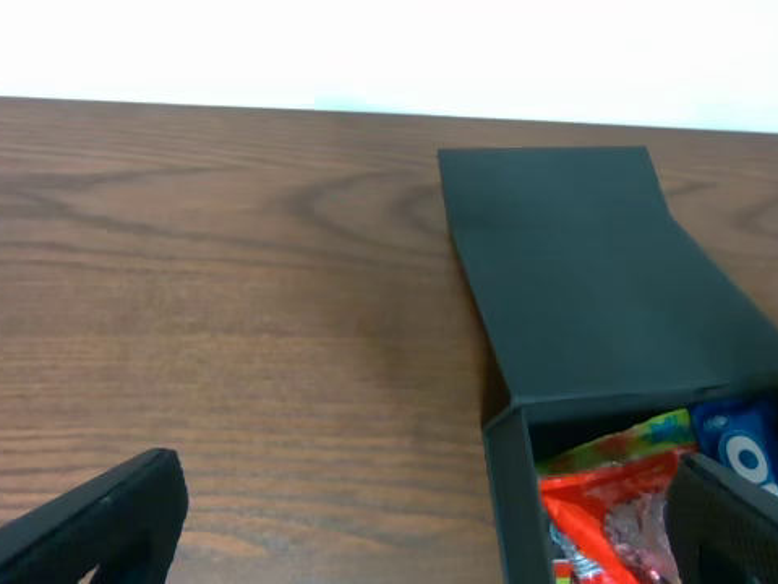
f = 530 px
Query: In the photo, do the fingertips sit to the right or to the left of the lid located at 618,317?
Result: left
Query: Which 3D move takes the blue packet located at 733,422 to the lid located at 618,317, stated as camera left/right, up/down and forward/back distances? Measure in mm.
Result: left 72, up 69 and forward 12
